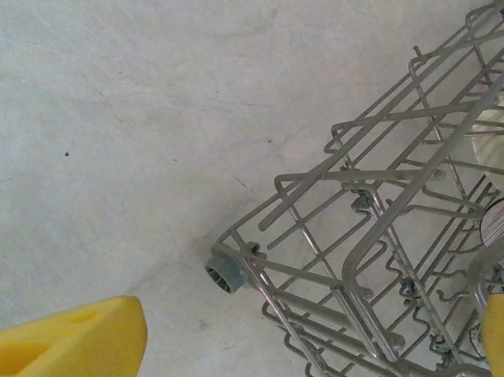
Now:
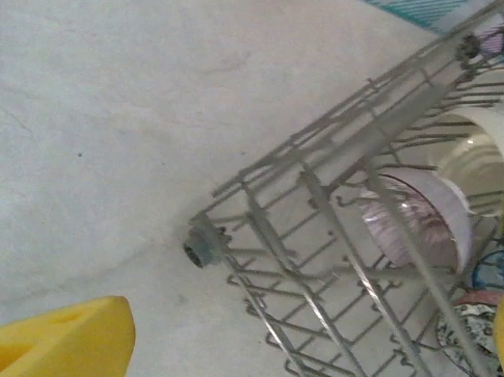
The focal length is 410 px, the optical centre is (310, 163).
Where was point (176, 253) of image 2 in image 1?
[194, 272]
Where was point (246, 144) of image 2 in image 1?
[273, 130]
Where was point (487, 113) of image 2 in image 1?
out of view
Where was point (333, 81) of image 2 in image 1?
[369, 47]
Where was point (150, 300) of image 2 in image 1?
[165, 331]
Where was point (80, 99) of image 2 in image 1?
[62, 76]
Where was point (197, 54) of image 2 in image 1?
[213, 12]
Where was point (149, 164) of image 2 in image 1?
[157, 161]
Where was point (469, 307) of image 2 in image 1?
out of view
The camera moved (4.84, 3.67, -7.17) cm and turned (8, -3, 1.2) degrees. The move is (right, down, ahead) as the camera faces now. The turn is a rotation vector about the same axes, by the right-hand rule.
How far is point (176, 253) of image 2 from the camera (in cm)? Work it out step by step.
In image 1: (194, 272)
Lens distortion: small
Corrected for the turn = (194, 272) rotated by (-8, 3, -1.2) degrees = (215, 336)
Disparity in y = 336 - 253 = 83 px
Pixels from centre = 336 - 163 = 173 px
Depth = (focal length * move down - pixels from centre * move ahead) / disparity = (410 * 3.67 - 173 * (-7.17)) / 83 = (1504.7 - (-1240.41)) / 83 = 2745.11 / 83 = 33.1 cm
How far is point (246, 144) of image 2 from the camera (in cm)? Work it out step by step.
In image 1: (273, 130)
Lens distortion: small
Corrected for the turn = (273, 130) rotated by (-8, 3, -1.2) degrees = (295, 188)
Disparity in x = 295 - 246 = 49 px
Pixels from centre = 295 - 310 = -15 px
Depth = (focal length * move right - pixels from centre * move ahead) / disparity = (410 * 4.84 - (-15) * (-7.17)) / 49 = (1984.4 - 107.55) / 49 = 1876.85 / 49 = 38.3 cm
